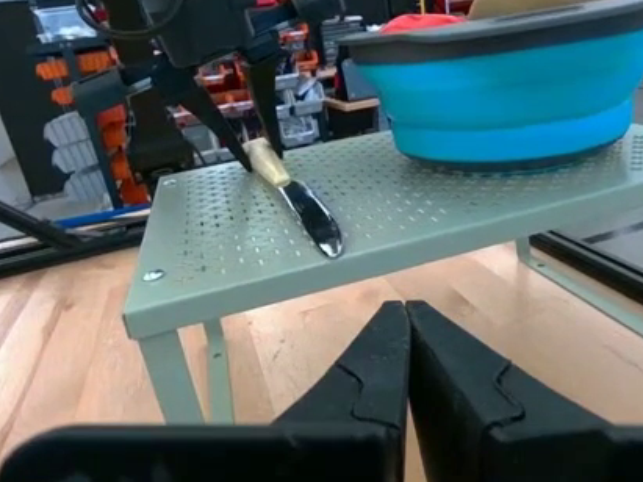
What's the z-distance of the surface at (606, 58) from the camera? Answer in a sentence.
As far as I can tell, the surface at (606, 58) is 21.9 cm from the camera.

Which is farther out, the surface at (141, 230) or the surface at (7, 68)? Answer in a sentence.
Checking the surface at (141, 230) against the surface at (7, 68), the farther from the camera turns out to be the surface at (7, 68).

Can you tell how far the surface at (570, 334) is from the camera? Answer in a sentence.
From the lens, the surface at (570, 334) is about 37.9 cm away.

